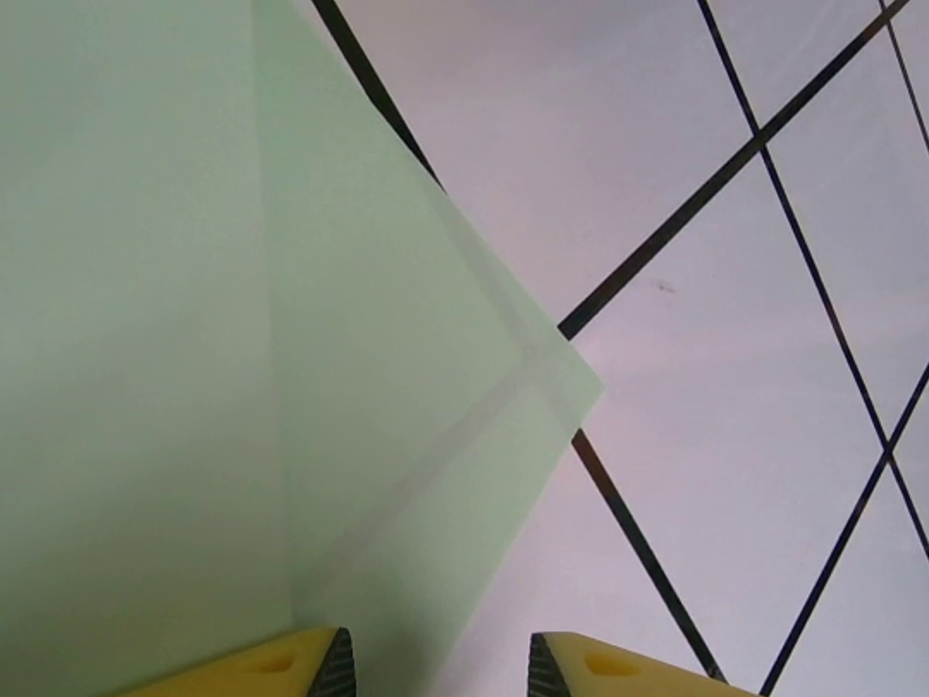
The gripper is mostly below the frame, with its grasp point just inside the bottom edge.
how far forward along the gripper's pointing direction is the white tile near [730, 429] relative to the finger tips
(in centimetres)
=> about 6.9 centimetres
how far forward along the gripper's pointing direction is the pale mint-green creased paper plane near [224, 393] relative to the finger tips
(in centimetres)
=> about 1.4 centimetres
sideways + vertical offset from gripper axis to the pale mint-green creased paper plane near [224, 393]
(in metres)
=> left: 0.029 metres, then up: 0.035 metres
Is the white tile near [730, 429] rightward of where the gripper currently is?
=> yes
